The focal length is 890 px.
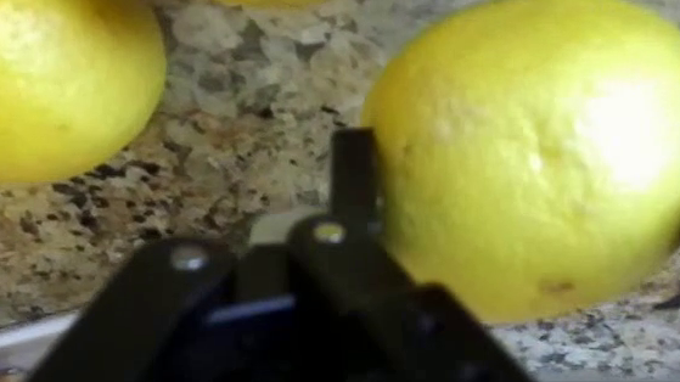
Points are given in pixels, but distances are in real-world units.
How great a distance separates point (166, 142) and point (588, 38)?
0.16 meters

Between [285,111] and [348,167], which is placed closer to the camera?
[348,167]

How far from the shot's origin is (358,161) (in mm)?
148

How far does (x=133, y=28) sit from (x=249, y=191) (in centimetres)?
9.3

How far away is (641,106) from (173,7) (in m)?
0.14

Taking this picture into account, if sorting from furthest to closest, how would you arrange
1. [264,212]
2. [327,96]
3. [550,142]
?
[264,212] > [327,96] > [550,142]

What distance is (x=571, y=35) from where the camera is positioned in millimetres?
145

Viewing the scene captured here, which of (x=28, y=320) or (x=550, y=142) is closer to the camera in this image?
(x=550, y=142)

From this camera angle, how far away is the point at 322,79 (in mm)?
248

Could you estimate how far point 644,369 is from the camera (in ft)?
1.12

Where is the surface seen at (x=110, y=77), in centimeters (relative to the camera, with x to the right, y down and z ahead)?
(-5.1, -2.5, 19.8)

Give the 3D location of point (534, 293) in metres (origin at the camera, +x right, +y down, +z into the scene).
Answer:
(0.032, 0.017, 0.149)

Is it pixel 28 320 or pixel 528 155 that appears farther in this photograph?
pixel 28 320

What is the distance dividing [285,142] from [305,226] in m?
0.14

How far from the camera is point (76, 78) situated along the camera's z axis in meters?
0.19

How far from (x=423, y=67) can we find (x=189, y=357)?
2.56 inches

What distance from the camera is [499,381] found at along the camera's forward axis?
0.290ft

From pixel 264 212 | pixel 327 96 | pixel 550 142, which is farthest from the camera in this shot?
pixel 264 212

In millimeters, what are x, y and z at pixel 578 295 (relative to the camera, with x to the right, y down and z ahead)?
(40, 17, 151)

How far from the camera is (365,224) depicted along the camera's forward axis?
5.03 inches

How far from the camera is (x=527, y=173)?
14.0 cm

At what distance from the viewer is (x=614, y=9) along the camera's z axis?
15.1 cm
